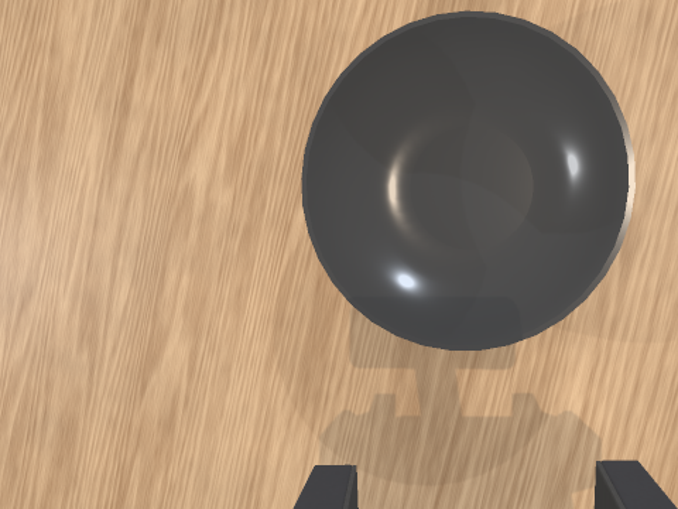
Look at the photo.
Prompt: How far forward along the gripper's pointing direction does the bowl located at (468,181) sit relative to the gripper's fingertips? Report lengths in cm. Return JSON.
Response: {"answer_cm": 24.1}

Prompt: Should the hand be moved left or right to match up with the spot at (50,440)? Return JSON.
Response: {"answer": "left"}

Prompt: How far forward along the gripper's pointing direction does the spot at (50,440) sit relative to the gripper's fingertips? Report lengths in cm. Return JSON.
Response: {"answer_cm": 28.7}

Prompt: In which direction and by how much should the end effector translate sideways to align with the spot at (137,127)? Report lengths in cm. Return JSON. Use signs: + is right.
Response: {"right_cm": -20.1}

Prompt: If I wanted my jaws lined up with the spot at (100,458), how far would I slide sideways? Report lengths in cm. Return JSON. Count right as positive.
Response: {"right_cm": -23.3}

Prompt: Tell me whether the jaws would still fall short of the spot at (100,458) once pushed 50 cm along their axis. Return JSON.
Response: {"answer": false}

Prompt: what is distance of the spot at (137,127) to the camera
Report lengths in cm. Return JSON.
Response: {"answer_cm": 42.1}

